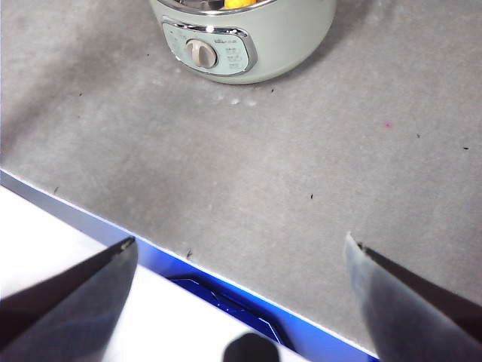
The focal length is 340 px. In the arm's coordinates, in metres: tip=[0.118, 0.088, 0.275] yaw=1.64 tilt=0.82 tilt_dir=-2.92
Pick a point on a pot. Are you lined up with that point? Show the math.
Pot: at (248, 34)
Going straight down, the gripper lands at: (285, 313)
Gap right in the picture ≈ -0.023 m
Gap up in the picture ≈ 0.279 m
Picture right, in the arm's axes = (cos(yaw), sin(yaw)) = (cos(1.64), sin(1.64)) = (-0.069, 0.998)
Picture up, in the arm's axes = (-sin(yaw), cos(yaw)) = (-0.998, -0.069)
Move = gap right × picture right + gap up × picture up = -0.023 × (-0.069, 0.998) + 0.279 × (-0.998, -0.069) = (-0.277, -0.042) m
New position = tip + move = (0.118, 0.088) + (-0.277, -0.042) = (-0.159, 0.046) m
Distance to move = √((-0.277)² + (-0.042)²) = 0.280 m
Lined up (within 0.02 m)? 0.280 ≥ 0.02, so no
